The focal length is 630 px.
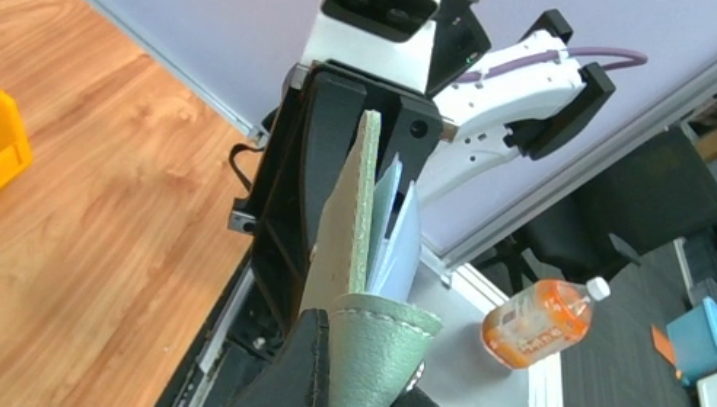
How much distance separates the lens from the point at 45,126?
678 mm

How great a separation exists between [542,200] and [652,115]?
19.1 cm

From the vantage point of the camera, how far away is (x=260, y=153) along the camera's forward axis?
2.958ft

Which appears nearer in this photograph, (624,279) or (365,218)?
(365,218)

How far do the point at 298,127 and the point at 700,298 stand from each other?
508.7cm

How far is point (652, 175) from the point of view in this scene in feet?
8.938

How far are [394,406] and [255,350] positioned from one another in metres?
0.624

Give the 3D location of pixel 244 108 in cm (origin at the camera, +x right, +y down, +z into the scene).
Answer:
(-17.8, -14.6, 98.7)

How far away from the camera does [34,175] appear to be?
0.632 metres

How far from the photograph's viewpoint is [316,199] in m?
0.260

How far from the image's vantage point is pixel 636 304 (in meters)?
4.097

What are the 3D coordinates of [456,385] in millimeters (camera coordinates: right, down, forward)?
(141, 263, 896)

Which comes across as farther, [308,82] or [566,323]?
[566,323]

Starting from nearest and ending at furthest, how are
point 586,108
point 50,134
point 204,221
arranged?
point 586,108
point 50,134
point 204,221

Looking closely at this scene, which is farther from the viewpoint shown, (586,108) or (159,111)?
(159,111)

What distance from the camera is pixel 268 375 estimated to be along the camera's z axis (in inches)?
4.01

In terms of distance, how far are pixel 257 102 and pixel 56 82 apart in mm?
321

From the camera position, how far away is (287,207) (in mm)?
285

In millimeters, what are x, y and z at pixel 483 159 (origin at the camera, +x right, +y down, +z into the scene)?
(120, -42, 615)

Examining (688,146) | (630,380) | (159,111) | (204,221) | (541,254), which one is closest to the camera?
(204,221)

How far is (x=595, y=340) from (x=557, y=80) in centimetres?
318.9

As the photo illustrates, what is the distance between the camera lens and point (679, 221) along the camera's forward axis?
250.9 cm

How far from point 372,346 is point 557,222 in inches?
105.56
